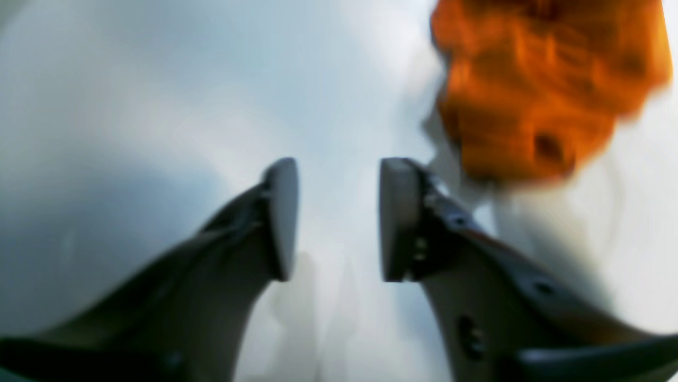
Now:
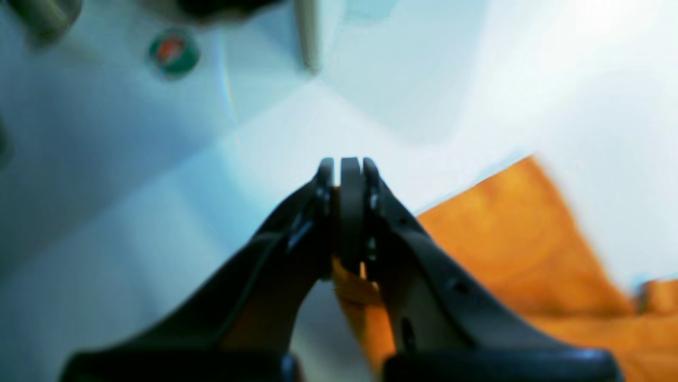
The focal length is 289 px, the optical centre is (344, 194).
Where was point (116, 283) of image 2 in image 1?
out of view
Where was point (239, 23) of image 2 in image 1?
out of view
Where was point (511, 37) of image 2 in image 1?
out of view
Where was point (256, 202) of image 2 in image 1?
[99, 43]
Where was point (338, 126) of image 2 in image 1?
out of view
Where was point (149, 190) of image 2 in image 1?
out of view
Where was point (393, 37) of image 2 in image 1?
out of view
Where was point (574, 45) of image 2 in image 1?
out of view
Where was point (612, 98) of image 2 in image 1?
out of view
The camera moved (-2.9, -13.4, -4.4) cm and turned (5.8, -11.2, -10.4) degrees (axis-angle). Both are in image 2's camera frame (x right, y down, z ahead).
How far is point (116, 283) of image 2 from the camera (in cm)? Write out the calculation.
In image 1: out of view, so can't triangulate
Estimated depth ≈ 29.5 cm
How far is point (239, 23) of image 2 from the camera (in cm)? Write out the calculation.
In image 1: out of view, so can't triangulate
Estimated depth ≈ 39.9 cm
